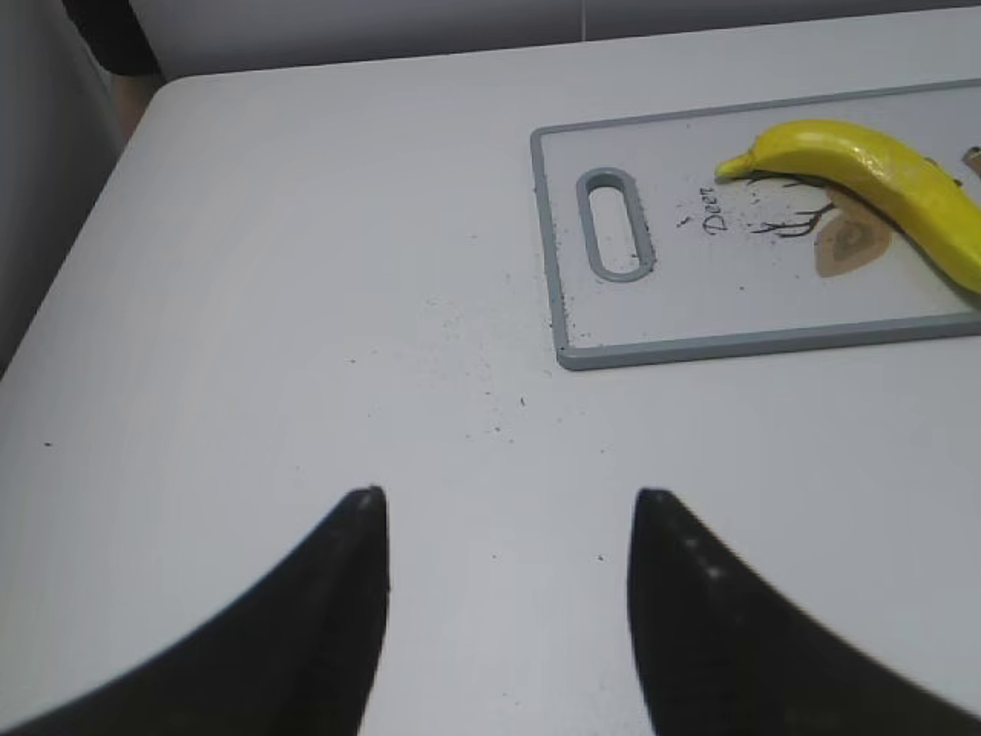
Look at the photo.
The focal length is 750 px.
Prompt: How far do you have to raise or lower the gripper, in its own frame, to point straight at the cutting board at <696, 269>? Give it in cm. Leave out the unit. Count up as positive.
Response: -4.4

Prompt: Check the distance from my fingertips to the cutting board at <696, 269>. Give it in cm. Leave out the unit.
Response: 36.4

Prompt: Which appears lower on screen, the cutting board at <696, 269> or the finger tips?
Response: the finger tips

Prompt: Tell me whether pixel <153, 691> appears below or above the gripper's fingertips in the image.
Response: below

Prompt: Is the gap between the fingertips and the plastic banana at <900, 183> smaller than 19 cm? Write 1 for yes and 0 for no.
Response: 0

